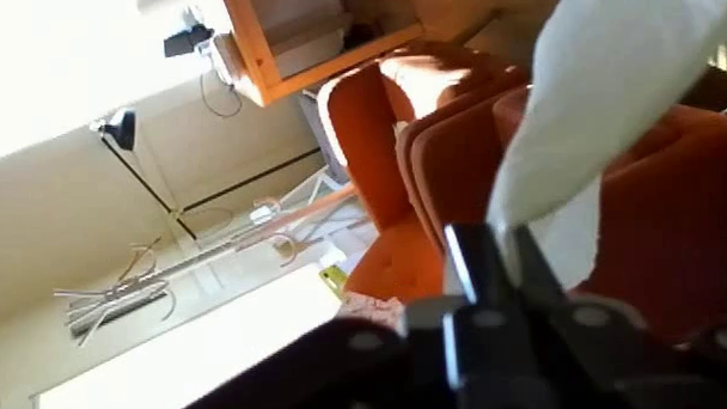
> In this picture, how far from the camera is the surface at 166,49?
395.7 centimeters
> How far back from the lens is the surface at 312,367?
11.3 centimeters
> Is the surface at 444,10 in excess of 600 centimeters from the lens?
No
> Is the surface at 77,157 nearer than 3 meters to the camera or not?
No
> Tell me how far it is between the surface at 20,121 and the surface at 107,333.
115.3 centimeters
